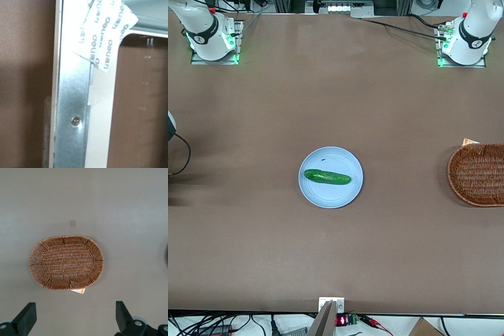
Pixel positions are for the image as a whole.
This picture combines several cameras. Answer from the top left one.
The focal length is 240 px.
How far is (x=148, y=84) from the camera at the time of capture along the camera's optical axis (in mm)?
228

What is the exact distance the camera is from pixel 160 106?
0.240 meters

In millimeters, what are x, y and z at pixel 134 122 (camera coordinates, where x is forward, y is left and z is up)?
(226, -46, -36)

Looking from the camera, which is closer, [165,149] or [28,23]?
[28,23]

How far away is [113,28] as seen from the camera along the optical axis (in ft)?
0.432

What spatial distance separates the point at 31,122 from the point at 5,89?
3.1 cm

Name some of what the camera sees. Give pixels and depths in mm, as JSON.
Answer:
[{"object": "oven door", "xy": [76, 102], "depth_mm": 126}]

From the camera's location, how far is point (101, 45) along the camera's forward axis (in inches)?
5.10

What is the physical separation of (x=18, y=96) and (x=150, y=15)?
0.099m

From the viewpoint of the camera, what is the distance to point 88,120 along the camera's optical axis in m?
0.130

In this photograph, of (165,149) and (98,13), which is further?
(165,149)

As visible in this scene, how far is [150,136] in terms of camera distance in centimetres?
23.9

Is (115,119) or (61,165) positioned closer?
(61,165)

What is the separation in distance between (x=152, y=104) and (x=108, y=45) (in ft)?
0.399

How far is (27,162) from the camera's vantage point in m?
0.175

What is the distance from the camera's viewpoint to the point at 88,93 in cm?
12.8

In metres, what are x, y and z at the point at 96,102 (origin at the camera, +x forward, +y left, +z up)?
(0.133, -0.007, -0.010)
